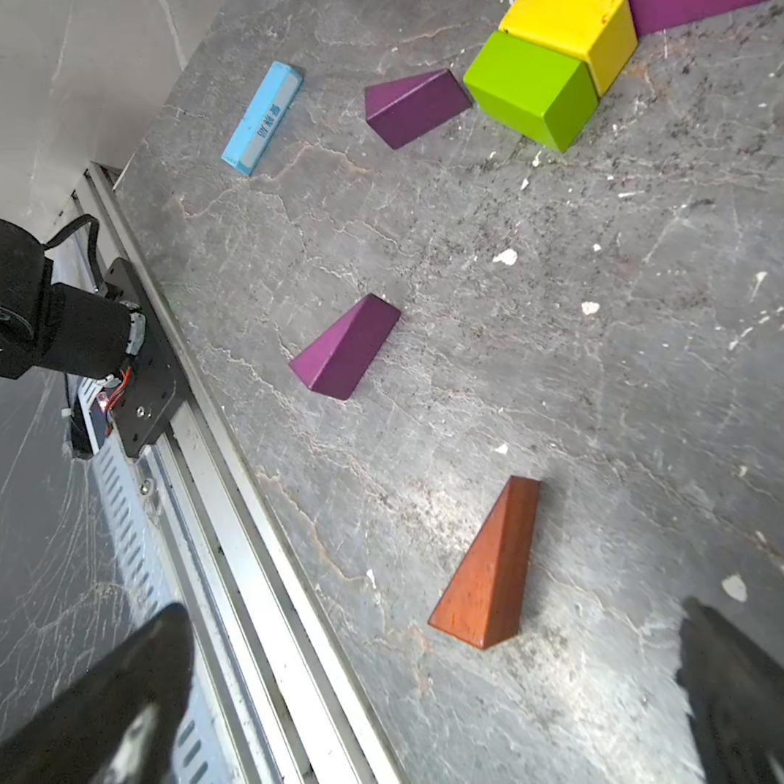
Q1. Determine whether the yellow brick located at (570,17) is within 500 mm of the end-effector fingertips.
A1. yes

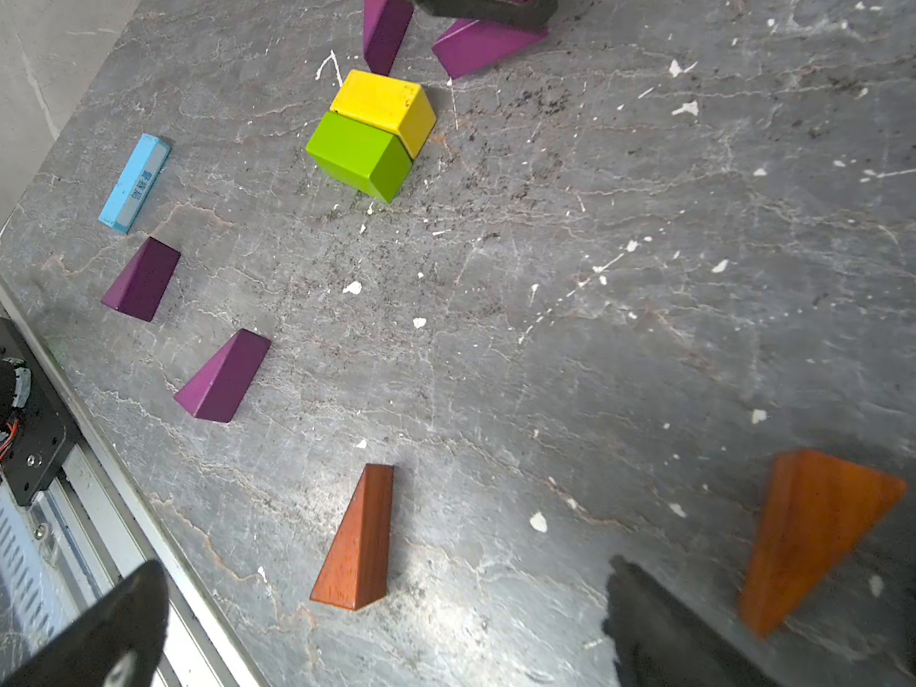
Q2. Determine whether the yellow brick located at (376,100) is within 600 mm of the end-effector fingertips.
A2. yes

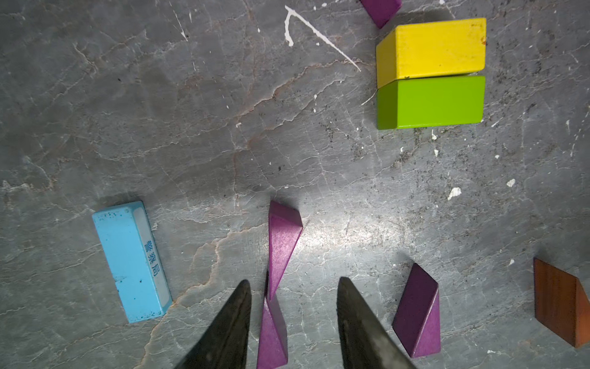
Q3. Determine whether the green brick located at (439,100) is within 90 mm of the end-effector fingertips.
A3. no

